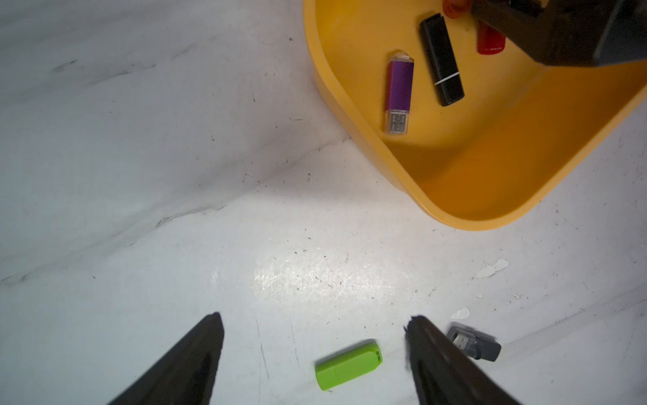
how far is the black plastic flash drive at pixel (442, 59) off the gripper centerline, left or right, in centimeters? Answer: Estimate: 8.7 cm to the right.
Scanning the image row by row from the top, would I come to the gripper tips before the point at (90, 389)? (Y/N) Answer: Y.
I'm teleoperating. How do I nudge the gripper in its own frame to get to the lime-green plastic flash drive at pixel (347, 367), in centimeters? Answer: Using the gripper's own axes, the move from the fingertips to the lime-green plastic flash drive at pixel (347, 367) is 2.4 cm to the right, 11.8 cm down and 5.0 cm forward.
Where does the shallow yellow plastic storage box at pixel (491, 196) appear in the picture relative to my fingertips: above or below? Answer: The shallow yellow plastic storage box at pixel (491, 196) appears above the fingertips in the picture.
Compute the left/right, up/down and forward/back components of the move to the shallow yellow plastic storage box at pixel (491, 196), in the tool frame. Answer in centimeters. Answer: Move the gripper 10.7 cm to the right, 2.6 cm up and 6.4 cm forward.
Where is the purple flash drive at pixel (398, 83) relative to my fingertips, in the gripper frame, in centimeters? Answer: In the end effector's own frame, reaching the purple flash drive at pixel (398, 83) takes a move of 5.6 cm to the right, 8.4 cm up and 11.4 cm forward.
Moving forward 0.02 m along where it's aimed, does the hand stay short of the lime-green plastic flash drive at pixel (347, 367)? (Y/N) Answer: Y.
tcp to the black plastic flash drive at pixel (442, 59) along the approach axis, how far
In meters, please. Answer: 0.123 m from the fingertips.
